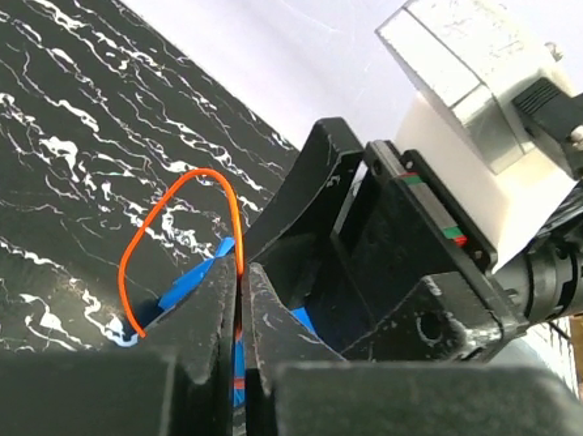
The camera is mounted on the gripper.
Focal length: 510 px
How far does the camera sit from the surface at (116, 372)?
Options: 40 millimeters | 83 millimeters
40 millimeters

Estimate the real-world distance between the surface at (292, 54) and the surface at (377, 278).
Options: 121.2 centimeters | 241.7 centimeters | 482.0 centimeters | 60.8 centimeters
60.8 centimeters

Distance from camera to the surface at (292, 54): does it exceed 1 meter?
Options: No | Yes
No

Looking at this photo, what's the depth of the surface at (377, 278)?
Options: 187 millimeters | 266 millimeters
187 millimeters

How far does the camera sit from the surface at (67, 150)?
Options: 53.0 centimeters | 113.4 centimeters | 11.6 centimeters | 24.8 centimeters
53.0 centimeters

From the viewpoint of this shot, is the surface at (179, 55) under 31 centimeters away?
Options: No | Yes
No

